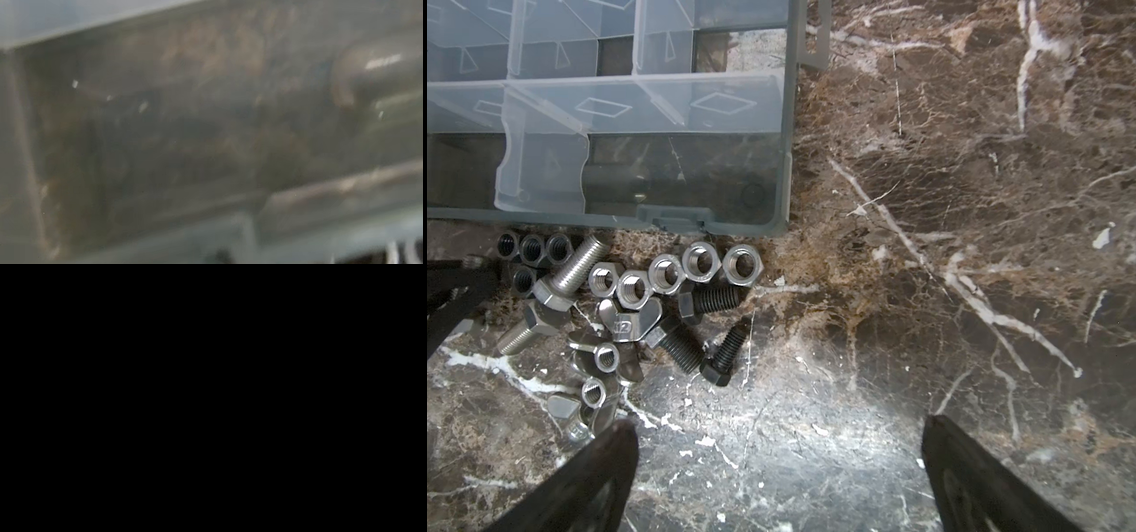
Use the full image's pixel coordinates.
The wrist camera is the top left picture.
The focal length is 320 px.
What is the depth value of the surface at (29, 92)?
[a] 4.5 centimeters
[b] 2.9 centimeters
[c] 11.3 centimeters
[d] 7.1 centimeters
c
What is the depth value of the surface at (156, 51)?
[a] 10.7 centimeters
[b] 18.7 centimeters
a
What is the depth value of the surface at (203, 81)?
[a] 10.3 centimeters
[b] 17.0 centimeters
a
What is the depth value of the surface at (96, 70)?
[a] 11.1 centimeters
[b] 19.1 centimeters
a
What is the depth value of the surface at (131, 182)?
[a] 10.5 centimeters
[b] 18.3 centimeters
a
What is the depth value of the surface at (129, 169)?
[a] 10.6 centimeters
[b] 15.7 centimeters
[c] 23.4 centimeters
a
